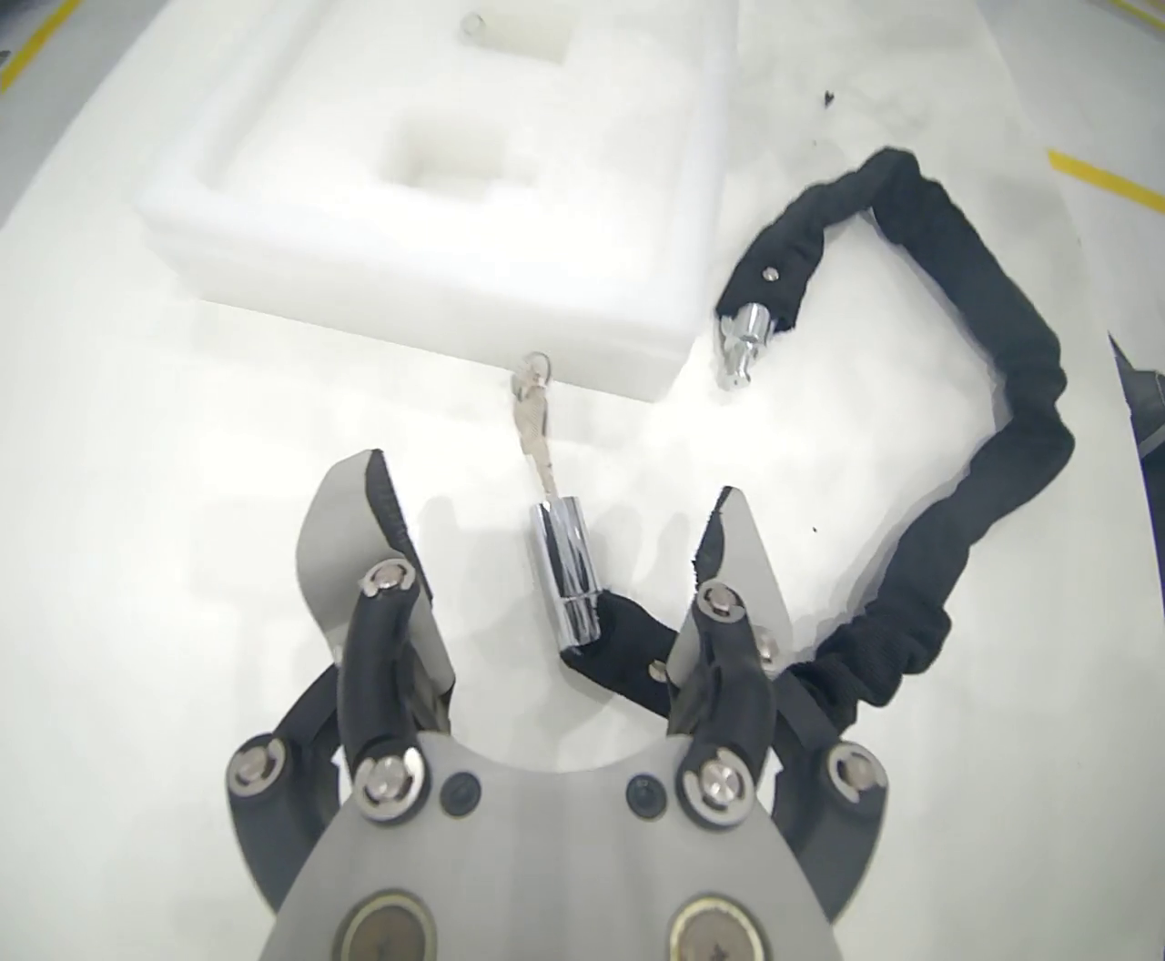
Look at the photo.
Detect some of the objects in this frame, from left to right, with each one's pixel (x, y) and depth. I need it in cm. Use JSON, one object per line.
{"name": "white foam box", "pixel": [502, 181], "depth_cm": 16.6}
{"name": "silver key", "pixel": [529, 384], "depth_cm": 17.3}

